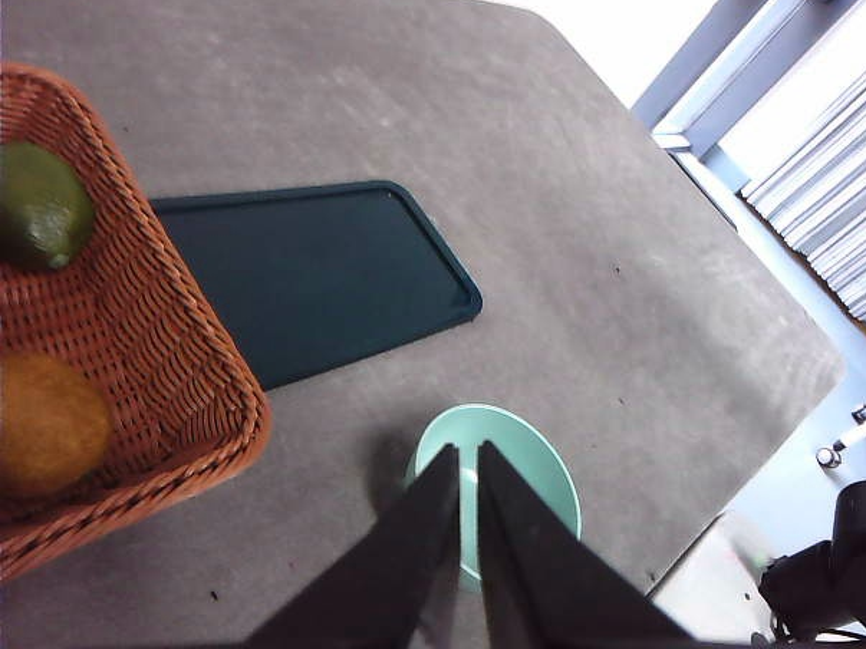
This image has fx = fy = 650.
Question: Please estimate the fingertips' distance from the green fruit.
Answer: The fingertips are 33.5cm from the green fruit.

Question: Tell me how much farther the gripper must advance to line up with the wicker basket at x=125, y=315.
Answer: Roughly 24.6cm ahead of the tips.

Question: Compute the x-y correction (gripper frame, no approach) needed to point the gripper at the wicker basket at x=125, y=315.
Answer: Shift 20.0cm to the left and 6.7cm down.

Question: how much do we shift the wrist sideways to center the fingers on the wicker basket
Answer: 20.0cm to the left, roughly.

